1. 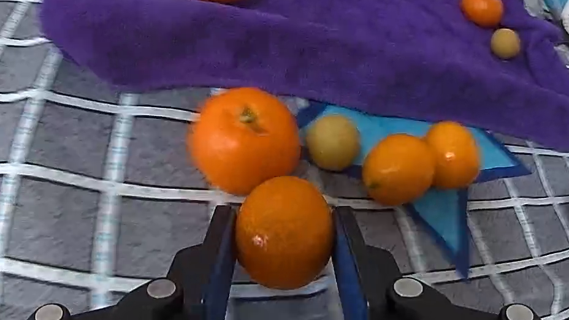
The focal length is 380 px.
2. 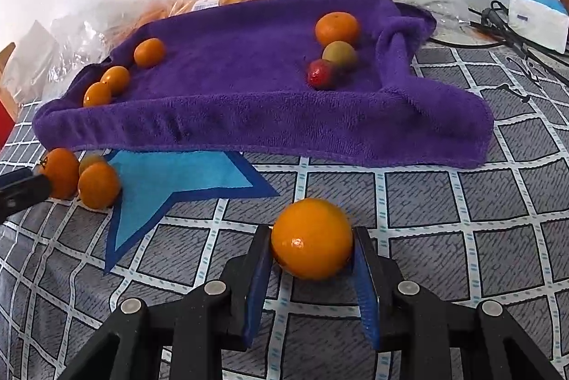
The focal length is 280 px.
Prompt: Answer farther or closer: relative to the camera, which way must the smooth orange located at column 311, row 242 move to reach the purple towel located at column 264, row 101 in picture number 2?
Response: farther

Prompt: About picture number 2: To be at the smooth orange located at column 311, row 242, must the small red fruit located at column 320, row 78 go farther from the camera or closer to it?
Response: closer

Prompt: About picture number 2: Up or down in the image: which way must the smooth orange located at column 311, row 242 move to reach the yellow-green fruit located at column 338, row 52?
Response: up

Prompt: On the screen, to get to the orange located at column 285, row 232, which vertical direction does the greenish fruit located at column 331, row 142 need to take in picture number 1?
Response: down

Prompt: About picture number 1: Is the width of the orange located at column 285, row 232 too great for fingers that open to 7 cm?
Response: No.

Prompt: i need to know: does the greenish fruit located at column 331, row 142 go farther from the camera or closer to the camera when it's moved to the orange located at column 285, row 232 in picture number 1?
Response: closer

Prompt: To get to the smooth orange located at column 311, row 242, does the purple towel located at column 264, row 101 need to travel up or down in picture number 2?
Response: down

